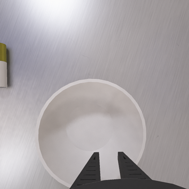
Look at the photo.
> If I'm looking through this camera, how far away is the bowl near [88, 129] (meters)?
0.183 meters, roughly.
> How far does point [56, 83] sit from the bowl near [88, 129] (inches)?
2.7 inches or so.
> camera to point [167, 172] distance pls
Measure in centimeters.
Roughly 19.5 centimeters from the viewpoint.
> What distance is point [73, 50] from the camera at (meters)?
That's 0.188 meters.
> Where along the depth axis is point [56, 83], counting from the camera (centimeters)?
It's 18.5 centimeters away.
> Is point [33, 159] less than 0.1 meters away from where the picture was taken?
no
